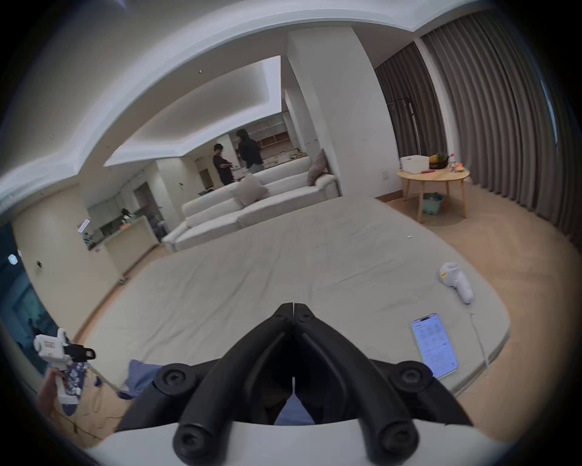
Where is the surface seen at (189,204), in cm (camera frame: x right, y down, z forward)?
(-177.4, -50.5, 268.6)

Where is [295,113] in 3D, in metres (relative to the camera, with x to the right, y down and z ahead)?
(0.109, -2.603, 3.159)

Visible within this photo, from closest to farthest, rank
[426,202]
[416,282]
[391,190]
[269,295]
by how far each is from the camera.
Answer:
1. [416,282]
2. [269,295]
3. [426,202]
4. [391,190]

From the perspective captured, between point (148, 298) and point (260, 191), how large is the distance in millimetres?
2067

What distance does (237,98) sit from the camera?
10.545 feet

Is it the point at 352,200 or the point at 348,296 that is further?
the point at 352,200

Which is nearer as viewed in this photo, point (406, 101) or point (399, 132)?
point (406, 101)

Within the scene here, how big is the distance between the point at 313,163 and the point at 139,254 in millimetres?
4575

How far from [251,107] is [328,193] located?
4295 mm

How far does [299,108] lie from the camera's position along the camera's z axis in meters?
3.116

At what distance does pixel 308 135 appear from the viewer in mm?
3383

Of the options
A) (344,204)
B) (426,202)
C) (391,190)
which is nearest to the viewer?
(344,204)

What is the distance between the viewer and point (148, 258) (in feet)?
10.993

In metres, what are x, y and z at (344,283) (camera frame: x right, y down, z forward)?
(0.157, 0.146, 0.477)

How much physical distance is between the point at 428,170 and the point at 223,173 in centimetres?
382.8

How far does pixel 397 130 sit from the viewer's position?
2.821m

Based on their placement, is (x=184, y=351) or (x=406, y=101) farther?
(x=406, y=101)

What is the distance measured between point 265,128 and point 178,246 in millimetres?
4679

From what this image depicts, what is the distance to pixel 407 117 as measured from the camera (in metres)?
2.350

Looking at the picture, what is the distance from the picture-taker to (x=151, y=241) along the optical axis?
3814 millimetres

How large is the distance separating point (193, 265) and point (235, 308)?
22.43 inches

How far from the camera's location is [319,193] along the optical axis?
2.003 meters

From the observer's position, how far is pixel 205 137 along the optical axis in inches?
190.61
